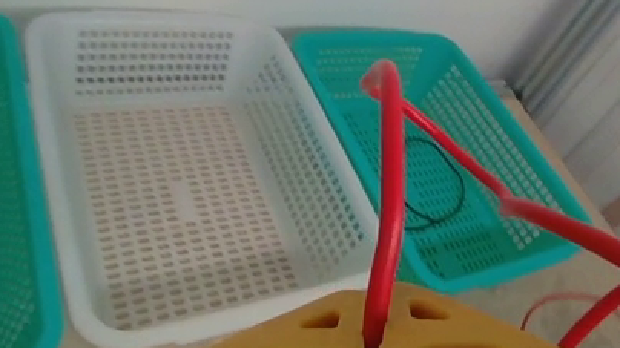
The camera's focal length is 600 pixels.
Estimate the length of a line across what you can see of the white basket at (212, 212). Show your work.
Actual size ~ 26.4 cm
Opposite edges: (48, 190), (336, 141)
Apparent size = sqrt((336 - 48)**2 + (190 - 141)**2) = 292 px
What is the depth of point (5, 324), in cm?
43.6
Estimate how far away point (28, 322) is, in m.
0.40
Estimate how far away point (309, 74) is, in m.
0.67
